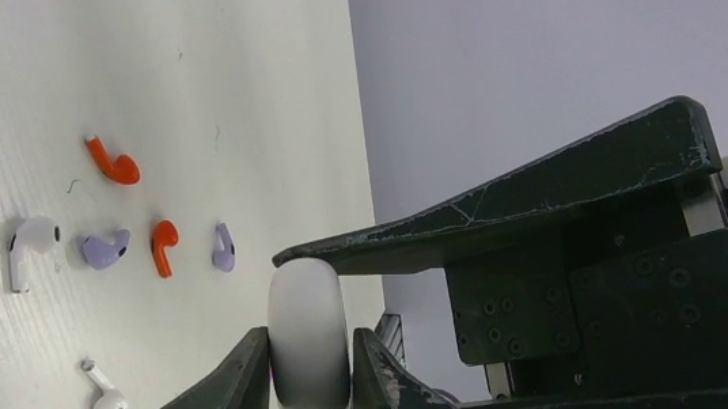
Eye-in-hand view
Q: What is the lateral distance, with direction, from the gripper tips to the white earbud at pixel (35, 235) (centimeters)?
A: 11.2 cm to the left
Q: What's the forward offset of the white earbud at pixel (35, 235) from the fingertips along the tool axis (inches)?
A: 2.6 in
